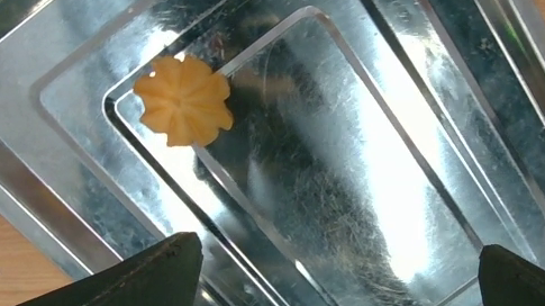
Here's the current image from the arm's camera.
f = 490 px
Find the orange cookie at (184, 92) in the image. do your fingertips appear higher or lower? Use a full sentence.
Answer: In the image, the fingertips appear lower than the orange cookie at (184, 92).
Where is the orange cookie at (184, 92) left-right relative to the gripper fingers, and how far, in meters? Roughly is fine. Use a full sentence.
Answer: The lateral offset of the orange cookie at (184, 92) from the gripper fingertips is 0.07 meters left.
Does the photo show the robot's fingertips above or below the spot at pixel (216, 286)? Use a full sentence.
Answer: In the photo, the robot's fingertips are above the spot at pixel (216, 286).
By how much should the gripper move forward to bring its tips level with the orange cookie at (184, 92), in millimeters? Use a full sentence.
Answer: The forward offset of the orange cookie at (184, 92) from the gripper's fingertips along the approach axis is 93 millimeters.
